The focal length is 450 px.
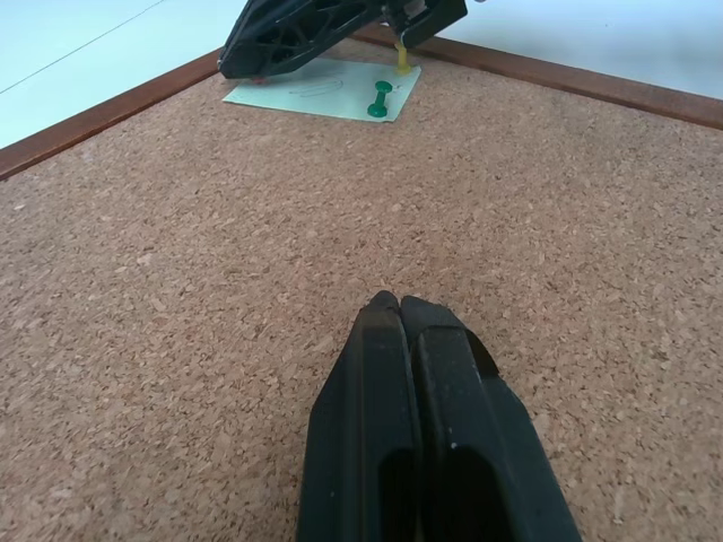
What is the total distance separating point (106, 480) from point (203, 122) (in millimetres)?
137

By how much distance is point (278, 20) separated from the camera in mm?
178

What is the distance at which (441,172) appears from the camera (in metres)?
0.149

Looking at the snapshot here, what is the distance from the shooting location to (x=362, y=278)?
120 mm

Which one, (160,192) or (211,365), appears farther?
(160,192)

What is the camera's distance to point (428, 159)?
0.505 ft

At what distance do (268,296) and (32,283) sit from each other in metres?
0.068

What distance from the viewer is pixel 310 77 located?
0.661 ft

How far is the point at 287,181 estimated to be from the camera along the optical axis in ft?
0.492

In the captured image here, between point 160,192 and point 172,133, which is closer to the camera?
point 160,192

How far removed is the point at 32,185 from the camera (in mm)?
157

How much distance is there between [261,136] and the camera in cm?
17.0

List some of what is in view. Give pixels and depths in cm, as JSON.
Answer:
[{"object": "yellow pin", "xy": [401, 53], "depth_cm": 19.9}, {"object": "green pushpin", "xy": [381, 102], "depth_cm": 17.6}, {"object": "pale green note", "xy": [329, 95], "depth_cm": 18.9}]

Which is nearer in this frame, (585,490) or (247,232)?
(585,490)

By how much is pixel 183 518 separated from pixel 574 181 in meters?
0.139

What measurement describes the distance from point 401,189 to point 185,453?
0.096 meters

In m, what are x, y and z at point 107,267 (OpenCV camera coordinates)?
(-0.072, -0.001, 0.128)

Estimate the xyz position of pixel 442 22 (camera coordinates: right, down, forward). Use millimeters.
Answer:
(34, -104, 187)
